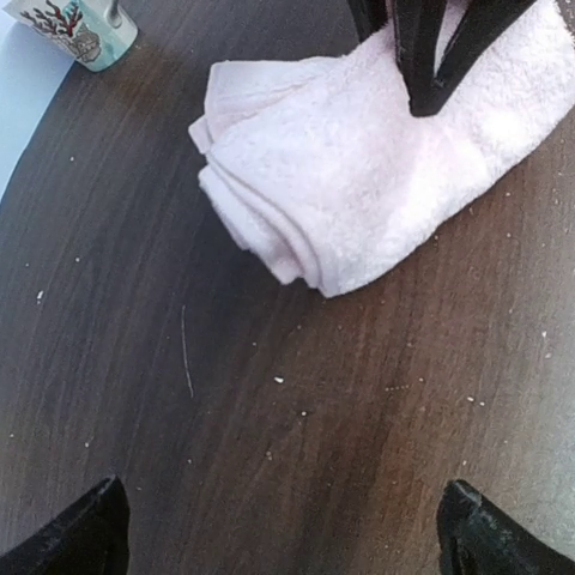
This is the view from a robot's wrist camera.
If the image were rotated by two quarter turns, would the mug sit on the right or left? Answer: Right
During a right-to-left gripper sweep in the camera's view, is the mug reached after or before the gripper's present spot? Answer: After
